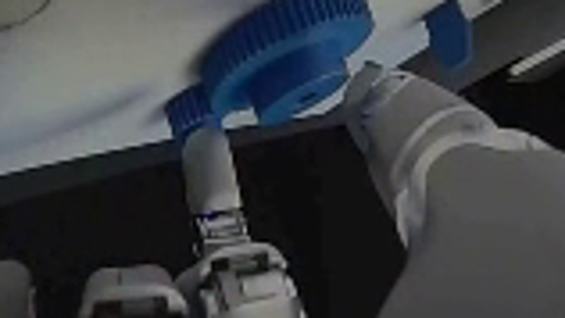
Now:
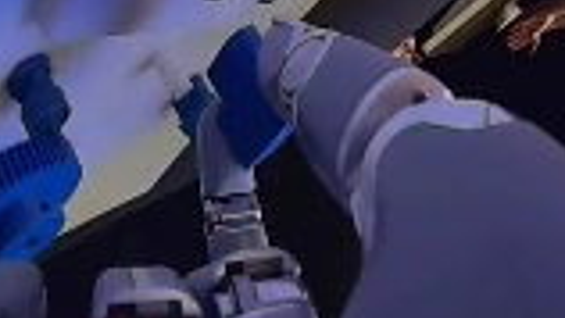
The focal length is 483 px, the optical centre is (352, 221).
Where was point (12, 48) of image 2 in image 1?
out of view
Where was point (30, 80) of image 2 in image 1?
out of view
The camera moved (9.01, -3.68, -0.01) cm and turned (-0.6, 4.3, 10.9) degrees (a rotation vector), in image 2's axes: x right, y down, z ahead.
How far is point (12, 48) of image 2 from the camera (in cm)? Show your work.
Same point in image 1: out of view, so can't triangulate
Depth ≈ 10.3 cm
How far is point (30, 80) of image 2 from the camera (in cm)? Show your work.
Same point in image 1: out of view, so can't triangulate
Depth ≈ 11.3 cm
